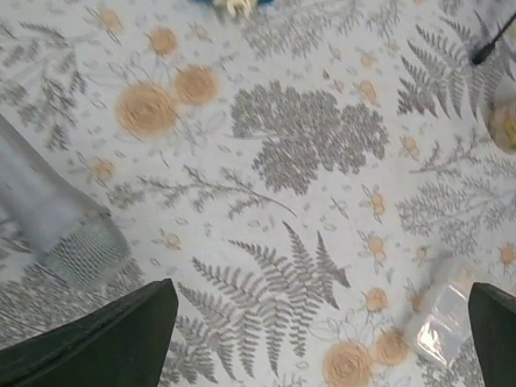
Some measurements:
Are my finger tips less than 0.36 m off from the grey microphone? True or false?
True
